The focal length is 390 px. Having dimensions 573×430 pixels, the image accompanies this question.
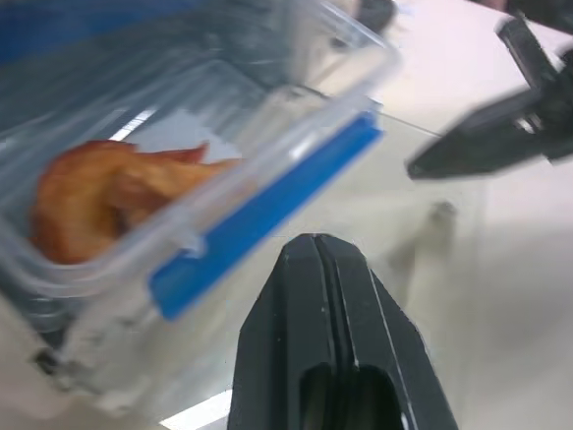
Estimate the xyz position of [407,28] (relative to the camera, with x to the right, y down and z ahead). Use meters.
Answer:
(0.129, -0.200, 0.414)

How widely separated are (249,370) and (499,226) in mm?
240

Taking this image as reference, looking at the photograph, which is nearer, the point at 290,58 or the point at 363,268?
the point at 363,268

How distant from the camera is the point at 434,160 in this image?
20.9 cm

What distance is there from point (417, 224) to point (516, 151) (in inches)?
2.86

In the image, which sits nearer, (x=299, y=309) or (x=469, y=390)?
(x=299, y=309)

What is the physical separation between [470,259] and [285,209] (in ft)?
0.434

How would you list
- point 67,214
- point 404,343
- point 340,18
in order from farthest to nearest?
point 340,18, point 67,214, point 404,343

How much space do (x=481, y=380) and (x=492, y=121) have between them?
12.7 centimetres

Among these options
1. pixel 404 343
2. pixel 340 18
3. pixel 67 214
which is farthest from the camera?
pixel 340 18

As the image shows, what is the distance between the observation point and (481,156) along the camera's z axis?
19.8cm

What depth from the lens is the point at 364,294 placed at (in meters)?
0.068

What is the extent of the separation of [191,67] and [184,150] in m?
0.100

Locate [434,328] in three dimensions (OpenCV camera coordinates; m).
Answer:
(0.078, 0.060, 0.202)

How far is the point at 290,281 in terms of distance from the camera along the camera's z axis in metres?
0.069

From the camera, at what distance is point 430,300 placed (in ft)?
0.697

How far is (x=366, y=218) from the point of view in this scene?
24.1 cm

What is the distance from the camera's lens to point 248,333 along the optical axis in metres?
0.068

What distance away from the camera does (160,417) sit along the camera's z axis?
0.526ft

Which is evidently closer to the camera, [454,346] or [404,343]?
[404,343]

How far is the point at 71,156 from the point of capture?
0.183 metres

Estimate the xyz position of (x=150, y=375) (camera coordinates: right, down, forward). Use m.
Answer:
(-0.060, 0.071, 0.169)
